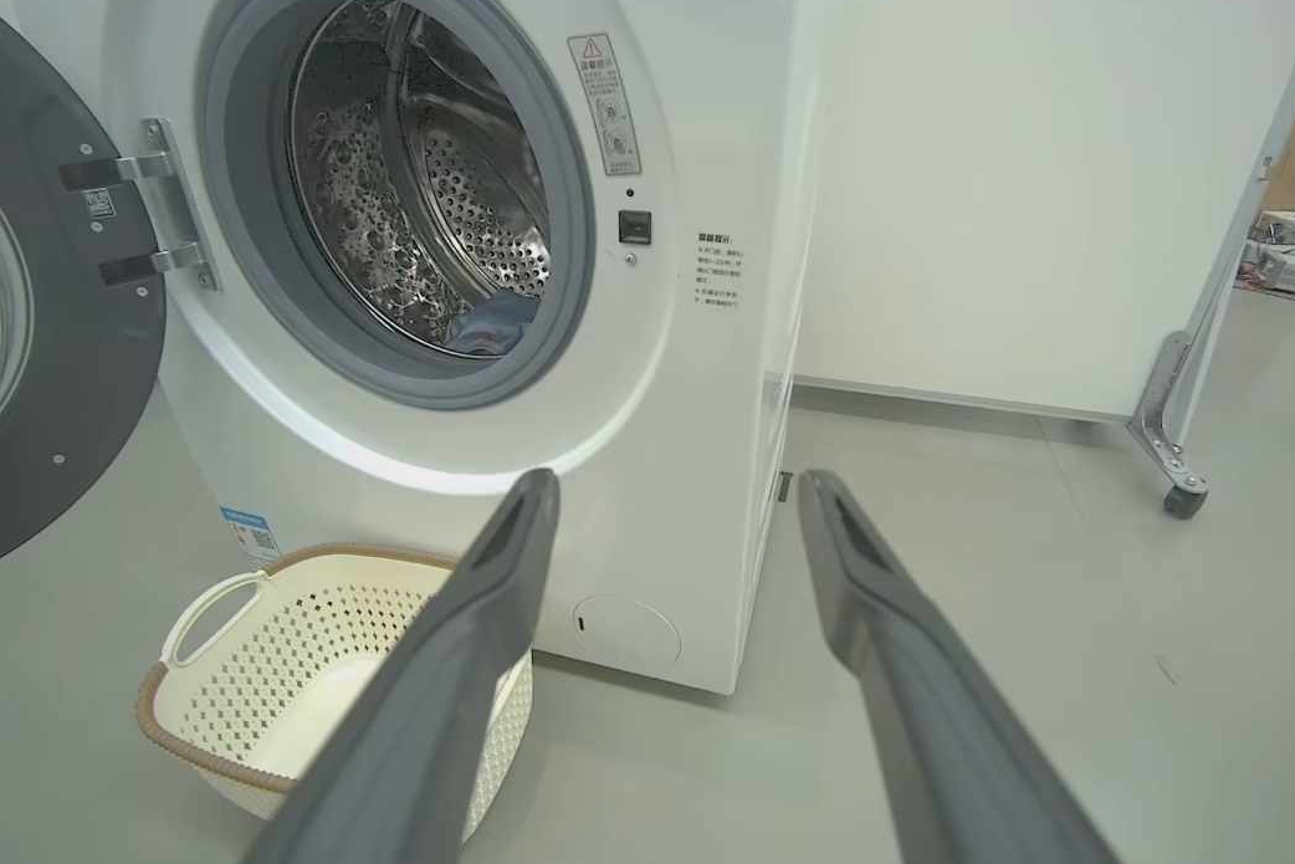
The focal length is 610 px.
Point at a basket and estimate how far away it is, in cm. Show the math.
Position in the image: (242, 704)
Edge pixels: (191, 763), (352, 545)
Span in pixels = √((352 − 191)² + (763 − 545)²) = 271 px
Physical span ≈ 21.0 cm
Distance = focal length × physical span / span in pixels = 610 × 21.0 / 271 = 47.3 cm
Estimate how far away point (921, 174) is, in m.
0.81
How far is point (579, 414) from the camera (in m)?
0.45
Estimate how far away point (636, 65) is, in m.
0.33
